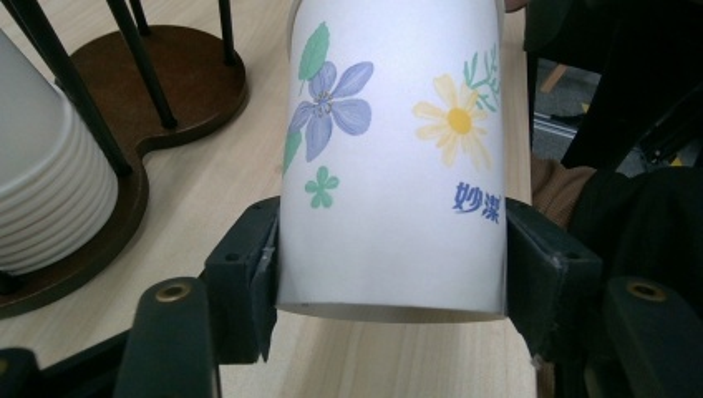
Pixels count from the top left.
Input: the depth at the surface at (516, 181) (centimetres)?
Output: 22.8
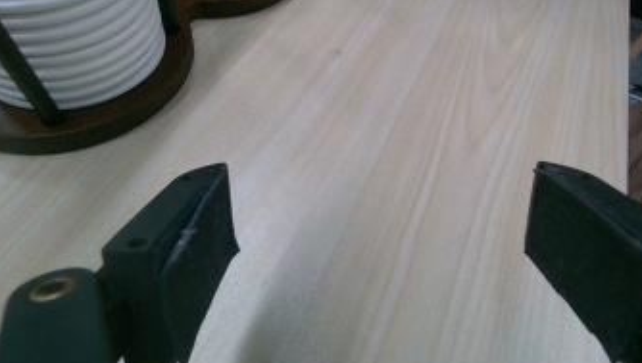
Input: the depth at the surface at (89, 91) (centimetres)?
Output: 15.7
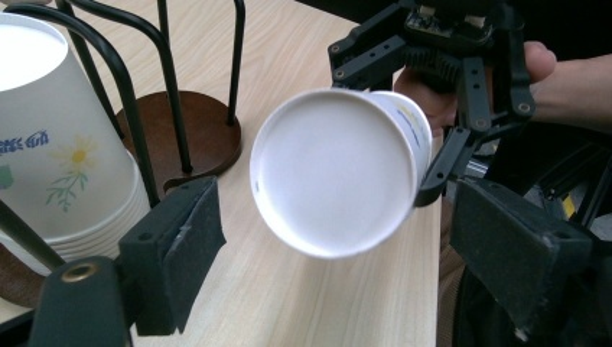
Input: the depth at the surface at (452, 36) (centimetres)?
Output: 17.6
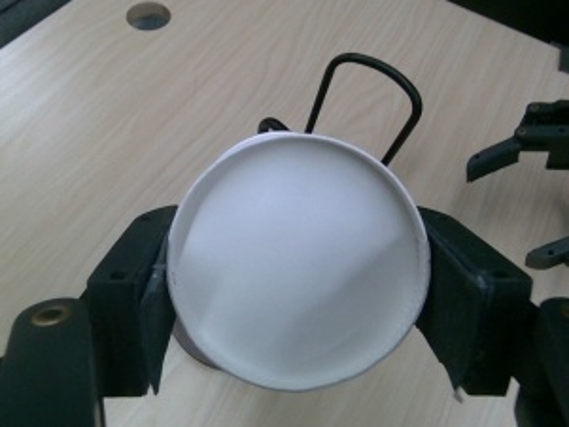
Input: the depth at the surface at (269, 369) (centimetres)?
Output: 8.5
